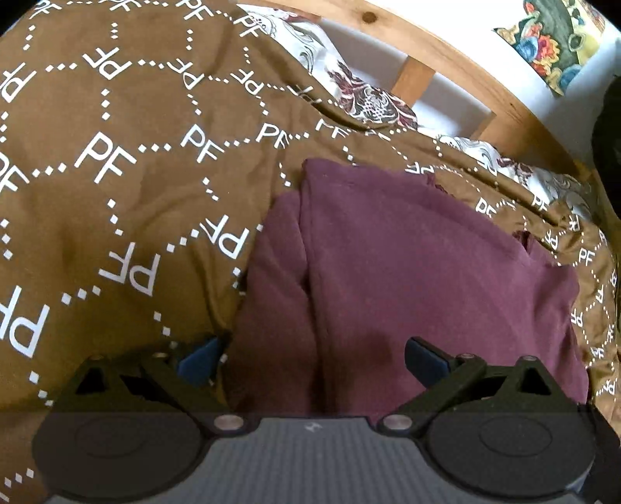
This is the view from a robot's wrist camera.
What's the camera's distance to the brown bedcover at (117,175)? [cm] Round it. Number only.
12
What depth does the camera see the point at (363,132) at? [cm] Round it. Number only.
29
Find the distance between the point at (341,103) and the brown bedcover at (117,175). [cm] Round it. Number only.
28
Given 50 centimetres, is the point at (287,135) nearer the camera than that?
yes
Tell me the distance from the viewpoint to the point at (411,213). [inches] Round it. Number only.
9
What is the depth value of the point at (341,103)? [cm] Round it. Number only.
31
